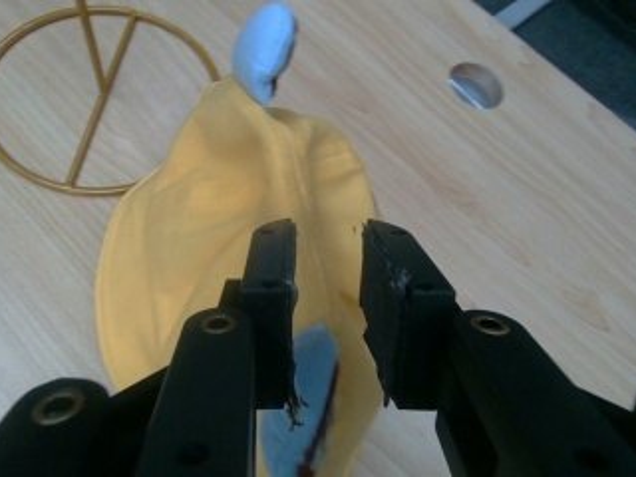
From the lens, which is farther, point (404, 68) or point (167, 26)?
point (404, 68)

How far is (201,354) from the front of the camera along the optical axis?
0.06m

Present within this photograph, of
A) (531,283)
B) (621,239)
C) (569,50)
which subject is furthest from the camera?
(569,50)

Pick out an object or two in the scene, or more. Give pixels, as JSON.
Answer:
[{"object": "yellow hat", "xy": [213, 229]}]

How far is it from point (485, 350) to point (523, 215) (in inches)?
11.84

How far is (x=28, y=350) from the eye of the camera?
22.0 cm

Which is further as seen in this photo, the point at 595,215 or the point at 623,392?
the point at 595,215

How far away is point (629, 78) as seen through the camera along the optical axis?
142.4 centimetres

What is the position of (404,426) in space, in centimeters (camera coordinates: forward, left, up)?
(25.5, -5.0, -10.9)

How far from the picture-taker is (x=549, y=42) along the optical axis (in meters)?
1.40

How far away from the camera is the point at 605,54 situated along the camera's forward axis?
4.731 feet

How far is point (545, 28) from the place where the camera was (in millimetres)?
1421

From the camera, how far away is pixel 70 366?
0.729ft

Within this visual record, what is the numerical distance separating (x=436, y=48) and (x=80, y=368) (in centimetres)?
36.6

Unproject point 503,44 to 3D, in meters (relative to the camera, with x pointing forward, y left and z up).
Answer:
(0.406, -0.169, 0.177)

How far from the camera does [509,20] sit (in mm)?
1344

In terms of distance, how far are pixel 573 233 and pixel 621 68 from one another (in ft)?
4.71

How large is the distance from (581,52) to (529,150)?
1.34 meters
